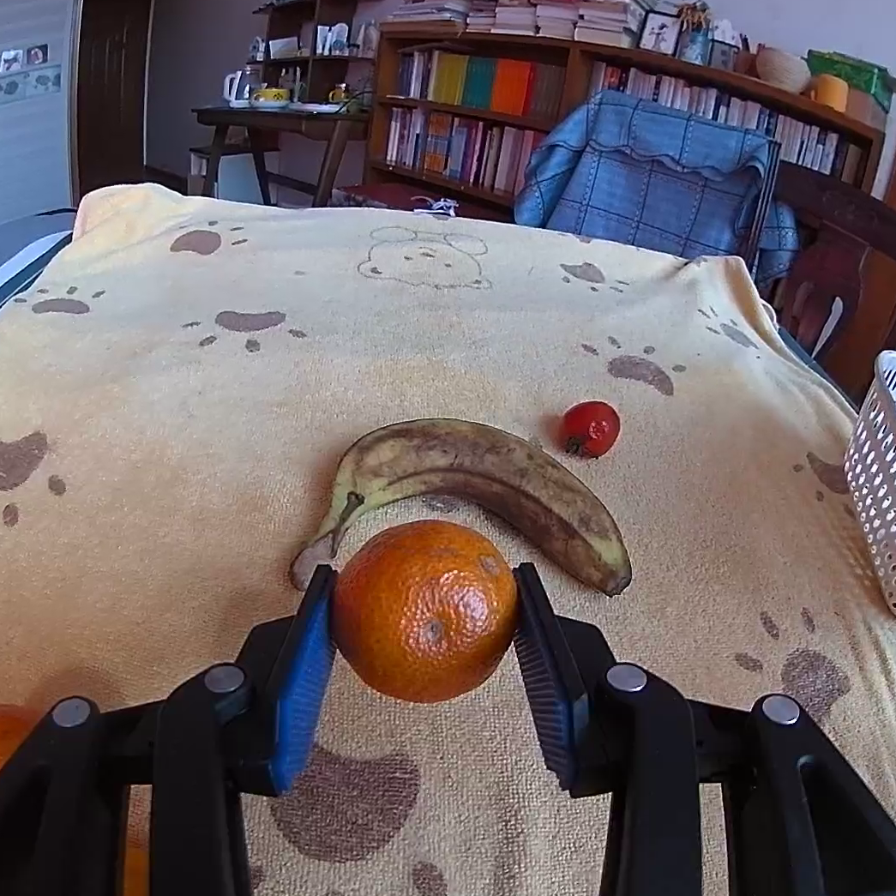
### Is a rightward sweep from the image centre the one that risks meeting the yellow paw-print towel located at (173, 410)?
no

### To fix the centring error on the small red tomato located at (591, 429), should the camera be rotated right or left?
right

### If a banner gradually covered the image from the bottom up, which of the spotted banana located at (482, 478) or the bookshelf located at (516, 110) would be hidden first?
the spotted banana

